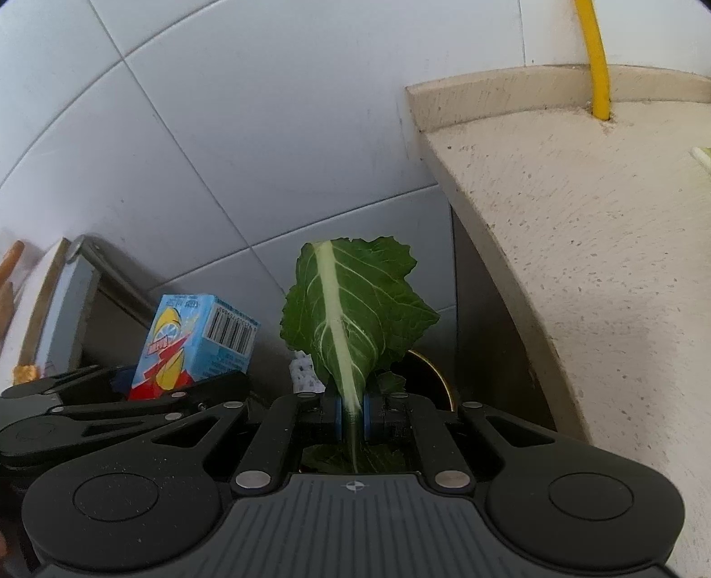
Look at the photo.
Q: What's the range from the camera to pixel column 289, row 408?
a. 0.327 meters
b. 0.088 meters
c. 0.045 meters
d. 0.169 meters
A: b.
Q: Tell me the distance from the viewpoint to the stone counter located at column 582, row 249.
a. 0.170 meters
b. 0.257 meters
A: a.
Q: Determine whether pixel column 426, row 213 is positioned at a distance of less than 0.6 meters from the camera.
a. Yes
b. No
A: a.
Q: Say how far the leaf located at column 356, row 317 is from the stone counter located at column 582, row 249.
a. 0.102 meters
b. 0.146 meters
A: b.
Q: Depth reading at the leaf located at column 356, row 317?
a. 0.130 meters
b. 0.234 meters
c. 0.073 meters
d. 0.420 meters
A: a.
